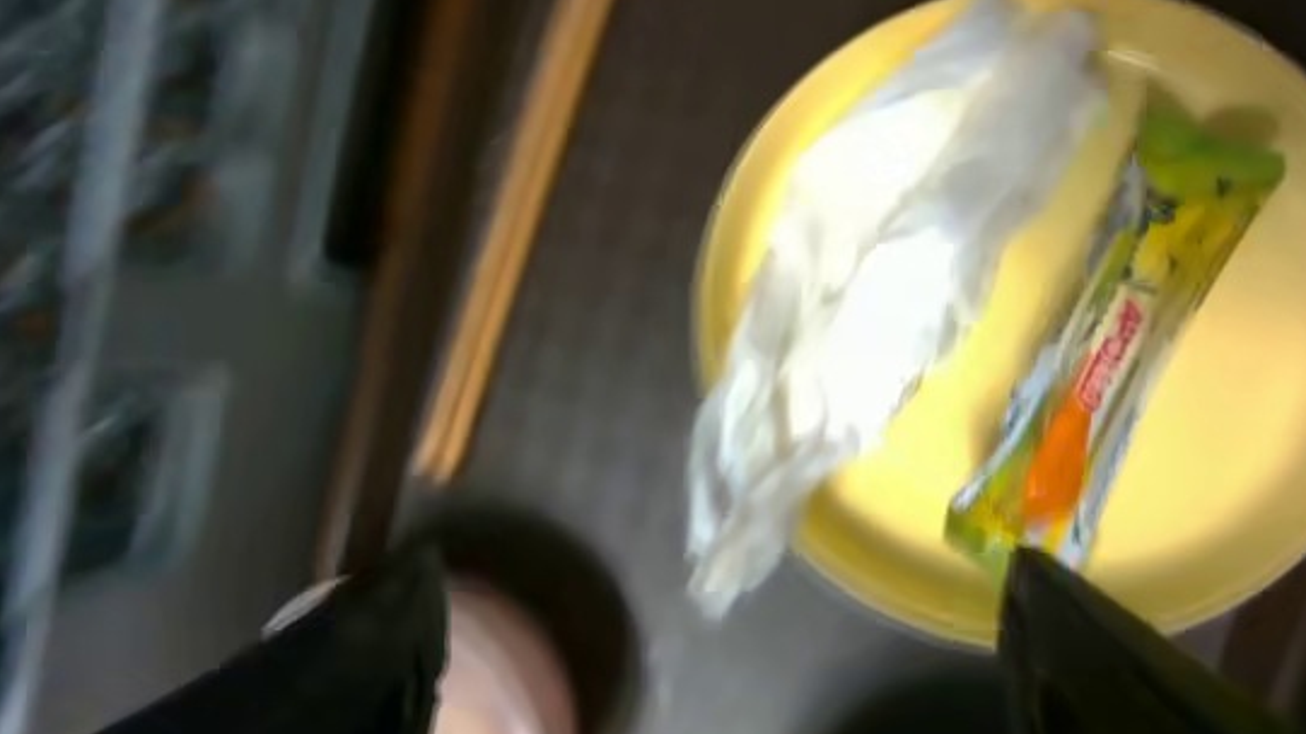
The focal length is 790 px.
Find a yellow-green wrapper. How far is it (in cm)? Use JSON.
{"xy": [1109, 356], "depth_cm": 22.3}
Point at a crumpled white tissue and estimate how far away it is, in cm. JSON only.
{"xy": [879, 293], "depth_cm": 24.7}
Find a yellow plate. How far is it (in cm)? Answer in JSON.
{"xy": [1256, 259], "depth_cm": 21.4}
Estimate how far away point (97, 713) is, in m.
0.243
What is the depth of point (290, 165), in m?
0.255
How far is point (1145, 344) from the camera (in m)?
0.220
